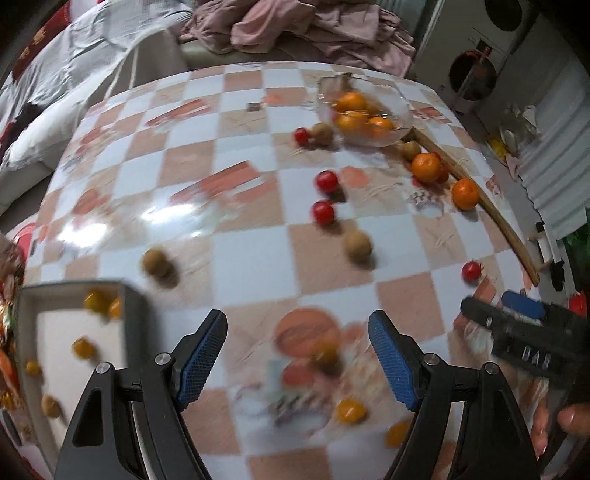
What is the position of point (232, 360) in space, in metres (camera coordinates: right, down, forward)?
(-0.049, 0.083, 0.154)

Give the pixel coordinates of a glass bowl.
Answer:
[399, 127]

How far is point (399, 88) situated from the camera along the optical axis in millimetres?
337

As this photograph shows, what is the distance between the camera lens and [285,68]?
0.312m

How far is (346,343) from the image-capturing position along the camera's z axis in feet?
0.551

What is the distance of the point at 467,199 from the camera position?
213 millimetres

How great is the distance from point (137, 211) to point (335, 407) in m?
0.259

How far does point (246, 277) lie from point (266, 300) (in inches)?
0.98

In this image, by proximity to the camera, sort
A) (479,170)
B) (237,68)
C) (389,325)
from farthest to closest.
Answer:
1. (237,68)
2. (479,170)
3. (389,325)

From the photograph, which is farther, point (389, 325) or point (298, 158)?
point (298, 158)

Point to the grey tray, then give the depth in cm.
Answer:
[135,325], 13.7 cm

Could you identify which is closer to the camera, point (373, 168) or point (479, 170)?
point (373, 168)

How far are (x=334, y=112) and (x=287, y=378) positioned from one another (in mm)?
255

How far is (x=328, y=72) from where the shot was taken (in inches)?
12.64

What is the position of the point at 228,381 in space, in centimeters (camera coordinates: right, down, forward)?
(-5.3, 9.8, 14.8)

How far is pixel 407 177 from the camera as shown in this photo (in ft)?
0.793

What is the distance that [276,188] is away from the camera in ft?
0.703

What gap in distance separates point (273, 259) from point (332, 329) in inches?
2.95

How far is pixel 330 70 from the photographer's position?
32.4 centimetres
